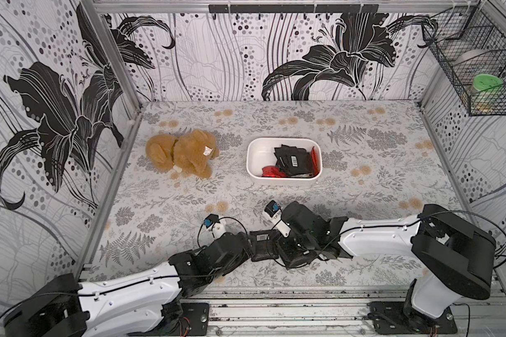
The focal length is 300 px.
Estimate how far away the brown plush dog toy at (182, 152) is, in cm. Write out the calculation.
Physical span ≈ 13.3 cm
Edges: (177, 171), (186, 132)
Apparent span = √((186 - 177)² + (171 - 132)²) = 40 px
Distance = focal length × physical span / apparent span = 300 × 13.3 / 40 = 99.8 cm
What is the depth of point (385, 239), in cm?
53.3
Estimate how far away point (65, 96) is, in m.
0.83
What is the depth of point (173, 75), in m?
1.17
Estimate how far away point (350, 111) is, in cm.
121.4
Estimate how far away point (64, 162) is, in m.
0.84
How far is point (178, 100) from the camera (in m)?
1.26
